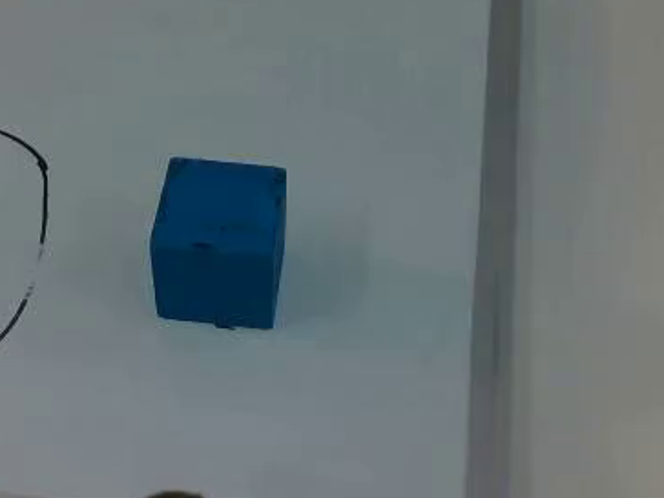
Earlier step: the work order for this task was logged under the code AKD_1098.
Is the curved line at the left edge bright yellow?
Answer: No, it's black.
Compute the depth of the blue cube @ (217, 243) in camera coordinates. Use centimetres. Answer in a sentence.
Answer: The blue cube @ (217, 243) sits about 42.8 cm away.
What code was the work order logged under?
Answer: AKD_1098
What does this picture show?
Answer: A blue cube sits on a pale, flat surface, with part of a curved black line at the left and a grey strip to the right.
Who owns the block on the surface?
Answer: I can't tell who owns it from the photo.
